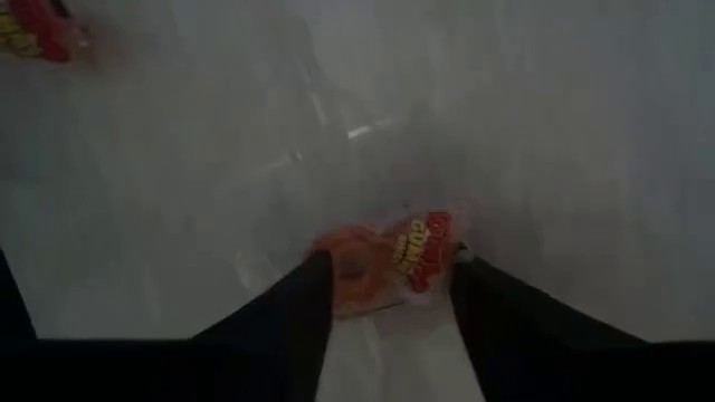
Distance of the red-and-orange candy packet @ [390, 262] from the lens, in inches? roughly 3.8 in
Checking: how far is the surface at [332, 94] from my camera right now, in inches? roughly 4.2 in
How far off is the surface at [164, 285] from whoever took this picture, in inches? roughly 4.6 in
